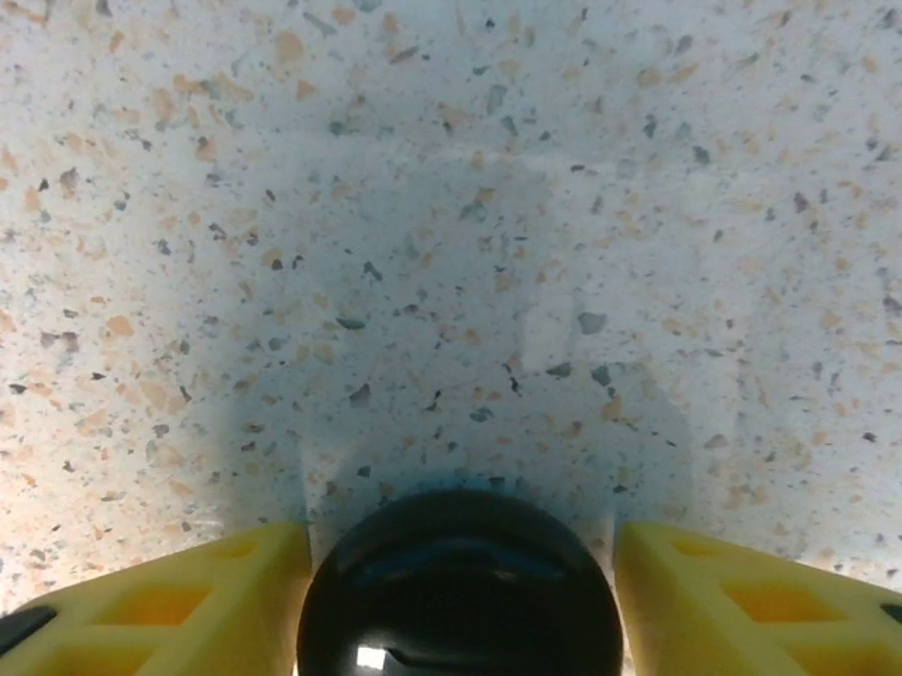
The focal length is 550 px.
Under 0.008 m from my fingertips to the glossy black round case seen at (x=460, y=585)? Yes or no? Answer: No
